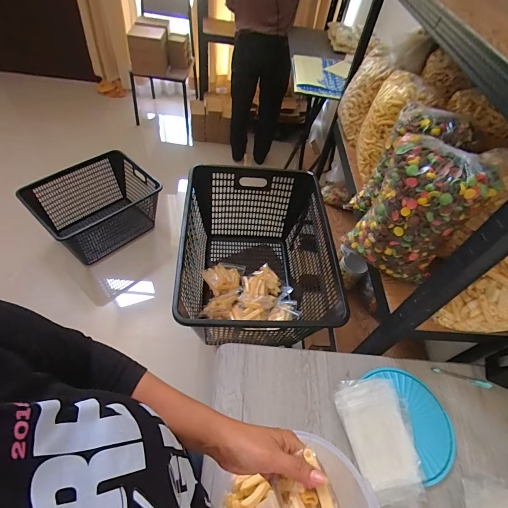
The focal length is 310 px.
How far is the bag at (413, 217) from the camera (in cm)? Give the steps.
Edge pixels: (457, 148), (388, 275)
Physical size across the view ~ 30.2 cm
Size in the image = sqrt((457 - 388)**2 + (275 - 148)**2) = 145 px
Depth = focal length * physical size / size in the image = 310 * 30.2 / 145 = 64.6 cm
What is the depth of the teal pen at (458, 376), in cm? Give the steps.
Edge pixels: (431, 370), (493, 386)
Physical size across the view ~ 14.6 cm
Size in the image = sqrt((493 - 431)**2 + (386 - 370)**2) = 64 px
Depth = focal length * physical size / size in the image = 310 * 14.6 / 64 = 70.7 cm
